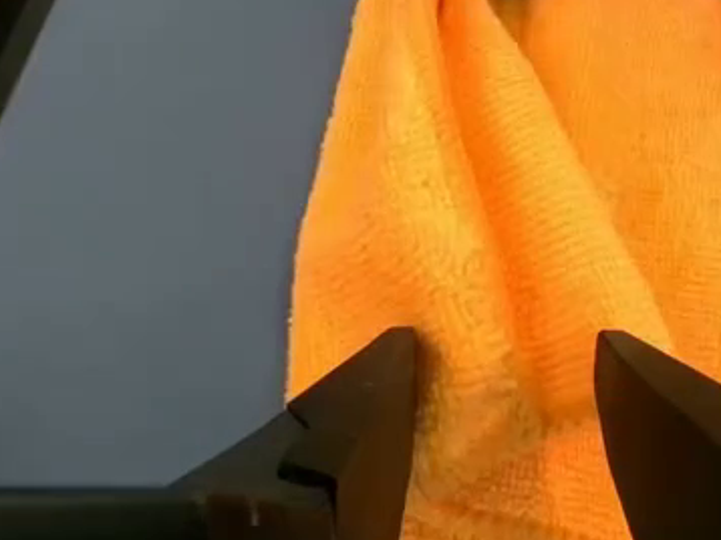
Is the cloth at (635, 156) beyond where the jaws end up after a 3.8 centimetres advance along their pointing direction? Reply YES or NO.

YES

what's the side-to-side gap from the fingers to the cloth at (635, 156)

From here, 40 millimetres to the right.

